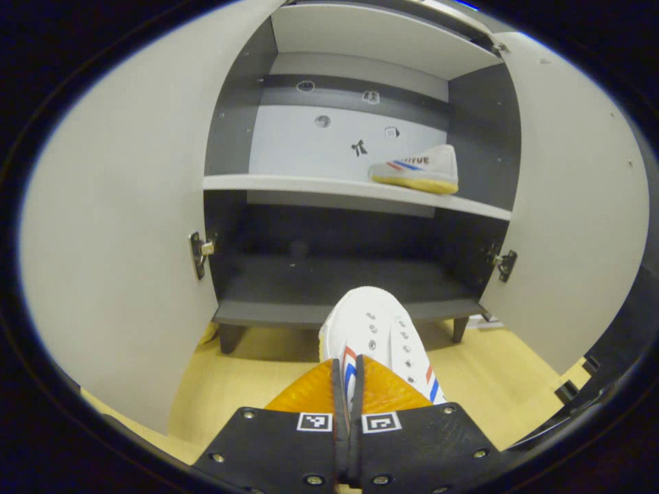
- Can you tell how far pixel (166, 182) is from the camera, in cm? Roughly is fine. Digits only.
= 15
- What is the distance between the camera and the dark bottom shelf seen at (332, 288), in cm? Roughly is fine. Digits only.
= 37
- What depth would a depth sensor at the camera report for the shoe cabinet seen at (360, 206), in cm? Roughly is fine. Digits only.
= 55
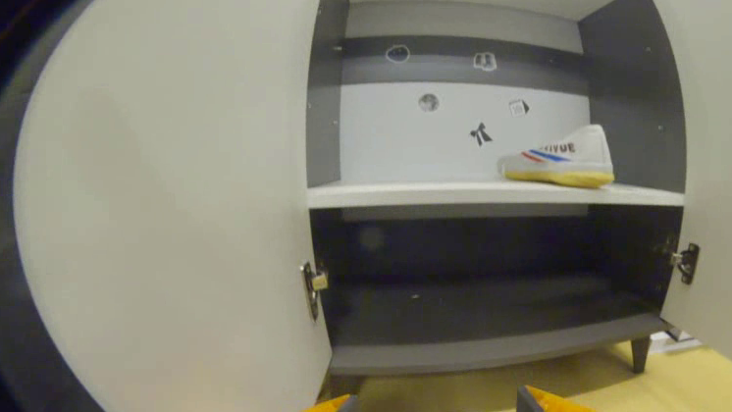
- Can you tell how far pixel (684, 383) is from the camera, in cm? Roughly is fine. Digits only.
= 20
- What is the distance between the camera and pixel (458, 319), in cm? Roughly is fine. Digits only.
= 37
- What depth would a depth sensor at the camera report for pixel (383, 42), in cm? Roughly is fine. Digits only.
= 51
